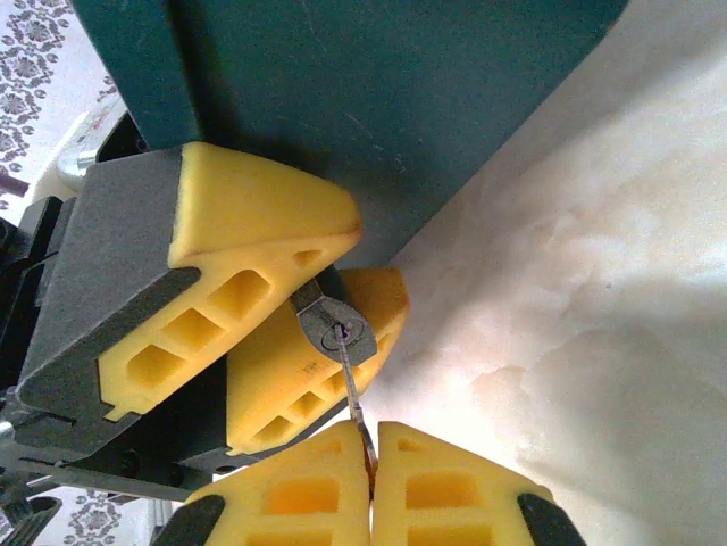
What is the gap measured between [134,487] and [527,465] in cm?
9.5

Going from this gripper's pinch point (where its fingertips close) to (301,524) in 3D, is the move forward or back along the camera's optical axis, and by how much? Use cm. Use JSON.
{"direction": "back", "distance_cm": 3.5}

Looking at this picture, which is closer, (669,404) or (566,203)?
(669,404)

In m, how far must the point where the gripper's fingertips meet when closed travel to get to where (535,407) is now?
0.045

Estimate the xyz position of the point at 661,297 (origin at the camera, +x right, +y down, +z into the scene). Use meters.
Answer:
(0.060, 0.004, 0.090)

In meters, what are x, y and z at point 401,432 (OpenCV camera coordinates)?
(0.007, 0.029, 0.083)

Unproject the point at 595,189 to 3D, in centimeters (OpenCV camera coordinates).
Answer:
(5.8, -2.2, 11.0)

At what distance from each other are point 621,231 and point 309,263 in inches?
2.80

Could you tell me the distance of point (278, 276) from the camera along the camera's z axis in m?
0.087

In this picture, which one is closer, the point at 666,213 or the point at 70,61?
the point at 666,213

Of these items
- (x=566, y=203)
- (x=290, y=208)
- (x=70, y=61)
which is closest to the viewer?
(x=290, y=208)

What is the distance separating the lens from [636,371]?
9.0cm

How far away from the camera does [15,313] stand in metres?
0.103

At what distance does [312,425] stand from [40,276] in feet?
0.265

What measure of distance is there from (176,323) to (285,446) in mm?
61

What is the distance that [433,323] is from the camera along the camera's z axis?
157mm

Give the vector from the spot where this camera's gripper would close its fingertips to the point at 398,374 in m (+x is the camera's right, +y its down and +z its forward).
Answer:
(0.012, 0.001, 0.075)

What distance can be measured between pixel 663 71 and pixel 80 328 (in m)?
0.133

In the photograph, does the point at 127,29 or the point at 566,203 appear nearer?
the point at 127,29

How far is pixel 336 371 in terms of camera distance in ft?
0.384

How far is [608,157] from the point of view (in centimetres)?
10.9

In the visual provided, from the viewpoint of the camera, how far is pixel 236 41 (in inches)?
3.06

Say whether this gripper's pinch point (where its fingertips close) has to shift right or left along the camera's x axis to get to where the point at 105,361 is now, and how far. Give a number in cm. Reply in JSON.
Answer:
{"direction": "left", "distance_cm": 4.6}

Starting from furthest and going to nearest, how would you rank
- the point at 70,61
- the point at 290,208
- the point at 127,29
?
the point at 70,61, the point at 290,208, the point at 127,29

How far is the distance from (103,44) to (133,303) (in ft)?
0.135

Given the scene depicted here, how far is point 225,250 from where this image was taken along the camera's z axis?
0.255 feet

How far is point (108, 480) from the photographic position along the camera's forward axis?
0.100 metres
